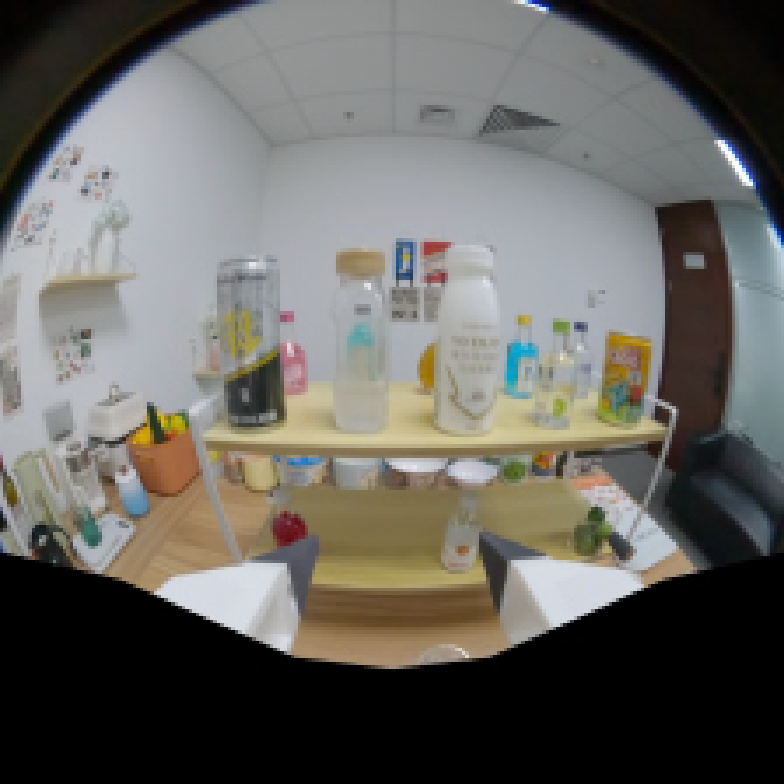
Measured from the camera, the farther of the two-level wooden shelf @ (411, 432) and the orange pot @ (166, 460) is the orange pot.
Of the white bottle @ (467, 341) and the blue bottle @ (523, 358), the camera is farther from the blue bottle.
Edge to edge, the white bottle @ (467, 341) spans 52 mm.
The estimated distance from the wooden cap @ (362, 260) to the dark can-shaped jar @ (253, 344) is 106 mm.
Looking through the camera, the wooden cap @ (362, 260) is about 214 mm away.
